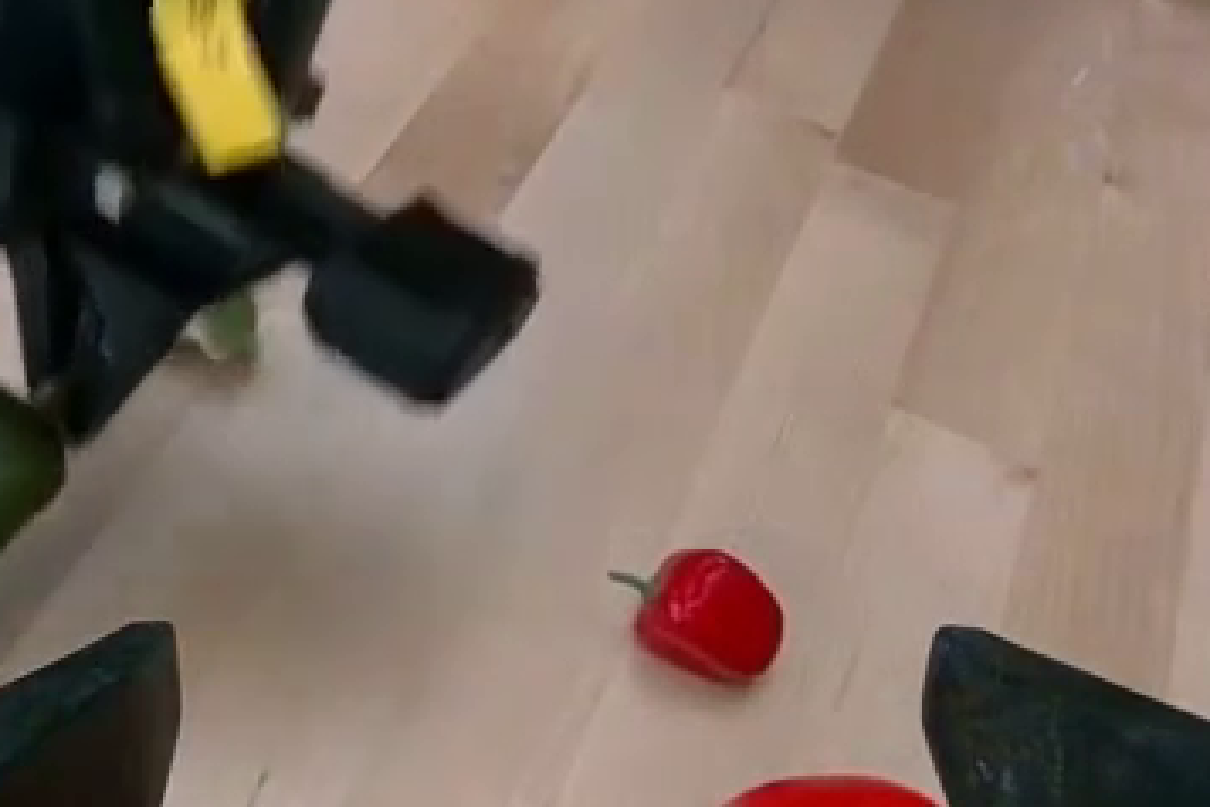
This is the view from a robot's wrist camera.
Does the red pepper @ (710, 615) fit in 0.02 m of space side to side? Format: JSON

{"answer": false}

Please tell me the depth of the red pepper @ (710, 615) as seen from the camera. Answer in metres. Format: JSON

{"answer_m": 0.276}

